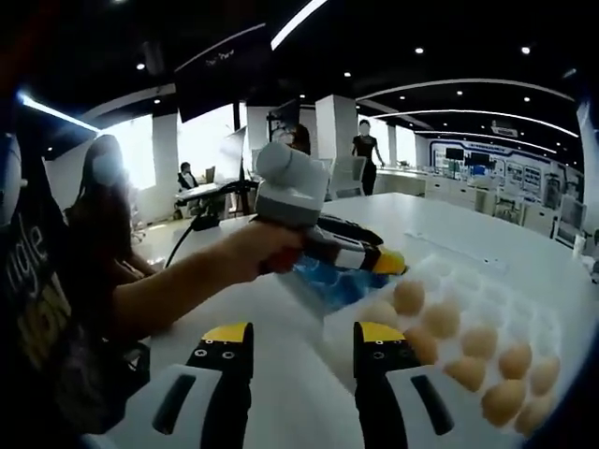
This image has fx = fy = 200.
Need to know if the spot at (469, 225) is further from the camera than the spot at (304, 234). True or false?

True

How much more distant than the spot at (401, 224) is the spot at (402, 165) in meters? Reply in plain English.

5.136 m.

Would you say the spot at (274, 330) lies more than 0.11 m from where the camera is? True or false?

True

Check if the spot at (372, 327) is closer to camera than the spot at (306, 394). True or false?

True

Can you measure the spot at (402, 165) to the spot at (306, 394) in meters? Reply in plain English.

It comes to 6.874 m.

